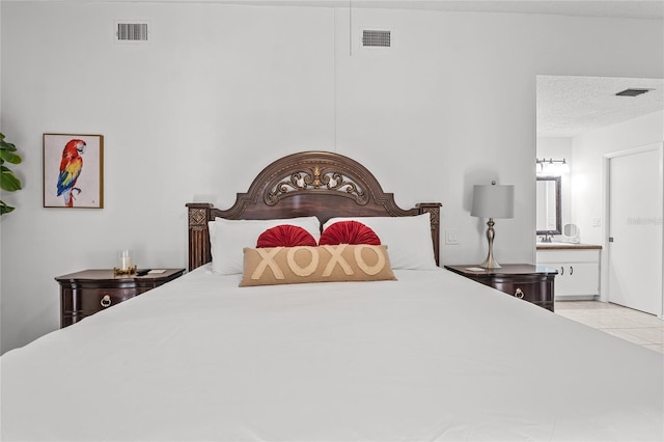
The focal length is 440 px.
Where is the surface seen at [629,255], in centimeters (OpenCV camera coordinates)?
(357, 42, 532)

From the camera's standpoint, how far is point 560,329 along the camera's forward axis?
1.37 m

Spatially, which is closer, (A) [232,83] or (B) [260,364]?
(B) [260,364]

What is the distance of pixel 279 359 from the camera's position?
1083 millimetres

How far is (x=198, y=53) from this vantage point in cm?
322

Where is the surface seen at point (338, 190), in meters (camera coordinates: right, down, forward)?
(0.05, -0.22, 3.24)

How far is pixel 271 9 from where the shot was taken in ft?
10.7

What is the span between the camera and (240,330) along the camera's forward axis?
1.36 metres

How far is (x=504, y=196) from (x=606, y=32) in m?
1.64

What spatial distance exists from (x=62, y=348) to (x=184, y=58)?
2.56m

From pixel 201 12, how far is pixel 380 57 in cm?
135

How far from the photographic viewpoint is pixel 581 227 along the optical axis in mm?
6113

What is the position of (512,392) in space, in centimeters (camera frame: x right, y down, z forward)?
(36, 35, 89)

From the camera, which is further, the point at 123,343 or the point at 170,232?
the point at 170,232

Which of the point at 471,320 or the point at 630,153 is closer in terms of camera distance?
the point at 471,320

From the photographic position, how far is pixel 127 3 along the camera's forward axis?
3.21 m

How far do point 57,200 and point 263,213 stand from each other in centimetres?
146

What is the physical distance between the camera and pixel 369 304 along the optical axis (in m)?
1.74

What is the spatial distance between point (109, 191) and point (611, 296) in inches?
230

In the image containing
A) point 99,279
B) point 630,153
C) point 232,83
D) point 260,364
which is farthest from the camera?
point 630,153

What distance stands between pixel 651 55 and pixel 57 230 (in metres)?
4.70

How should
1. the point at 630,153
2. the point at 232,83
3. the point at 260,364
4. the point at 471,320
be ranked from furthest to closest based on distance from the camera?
the point at 630,153 > the point at 232,83 > the point at 471,320 > the point at 260,364

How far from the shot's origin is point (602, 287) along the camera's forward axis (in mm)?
5703
